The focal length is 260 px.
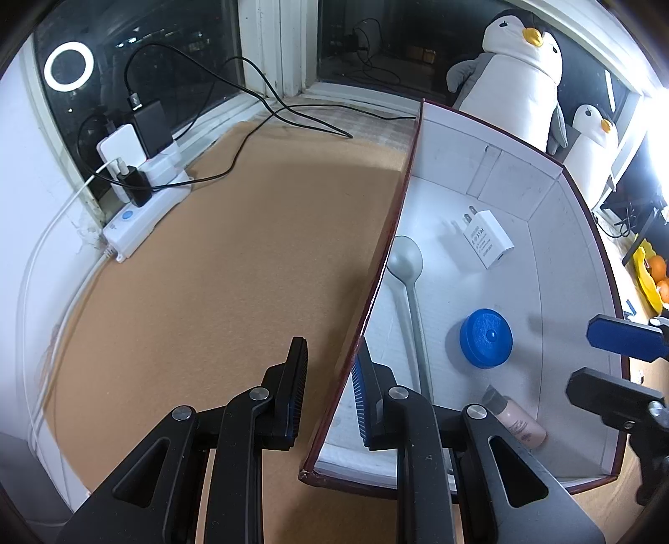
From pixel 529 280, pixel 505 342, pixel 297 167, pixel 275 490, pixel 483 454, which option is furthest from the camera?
pixel 297 167

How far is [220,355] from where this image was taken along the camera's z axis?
0.17 meters

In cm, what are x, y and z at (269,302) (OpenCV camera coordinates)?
(-4.7, 1.8, 19.8)

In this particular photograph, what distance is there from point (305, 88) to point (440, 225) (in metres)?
0.42

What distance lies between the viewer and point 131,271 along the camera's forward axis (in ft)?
0.68

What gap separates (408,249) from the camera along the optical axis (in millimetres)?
211

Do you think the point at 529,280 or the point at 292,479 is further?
the point at 529,280

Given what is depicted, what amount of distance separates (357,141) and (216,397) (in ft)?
1.16

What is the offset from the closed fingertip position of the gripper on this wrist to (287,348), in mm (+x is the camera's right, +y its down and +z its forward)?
(-30, 15, 49)

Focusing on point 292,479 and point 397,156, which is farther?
point 397,156

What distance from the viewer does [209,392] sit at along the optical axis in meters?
0.16

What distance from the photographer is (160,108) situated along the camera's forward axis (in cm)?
19.5

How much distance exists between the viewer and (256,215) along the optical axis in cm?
24.6

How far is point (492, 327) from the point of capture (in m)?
0.18

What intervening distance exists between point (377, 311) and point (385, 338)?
0.02 meters

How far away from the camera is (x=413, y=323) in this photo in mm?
190

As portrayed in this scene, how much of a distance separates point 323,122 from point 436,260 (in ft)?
0.96

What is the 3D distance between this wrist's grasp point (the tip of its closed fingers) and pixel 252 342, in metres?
0.08

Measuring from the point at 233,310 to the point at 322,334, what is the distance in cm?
7.3

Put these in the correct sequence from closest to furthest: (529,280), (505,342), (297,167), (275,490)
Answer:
(275,490) → (505,342) → (529,280) → (297,167)

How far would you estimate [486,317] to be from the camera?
181mm

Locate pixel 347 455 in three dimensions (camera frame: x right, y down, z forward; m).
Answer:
(0.012, 0.116, 0.140)

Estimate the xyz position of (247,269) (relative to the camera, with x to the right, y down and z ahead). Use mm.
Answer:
(-70, -8, 213)

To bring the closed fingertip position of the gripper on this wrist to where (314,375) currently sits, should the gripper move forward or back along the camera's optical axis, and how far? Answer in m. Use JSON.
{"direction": "forward", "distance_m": 0.040}

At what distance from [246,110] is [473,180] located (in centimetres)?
39.2

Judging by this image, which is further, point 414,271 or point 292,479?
point 414,271

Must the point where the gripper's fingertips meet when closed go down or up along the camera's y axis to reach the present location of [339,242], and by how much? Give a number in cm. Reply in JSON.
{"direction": "up", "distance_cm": 6.7}
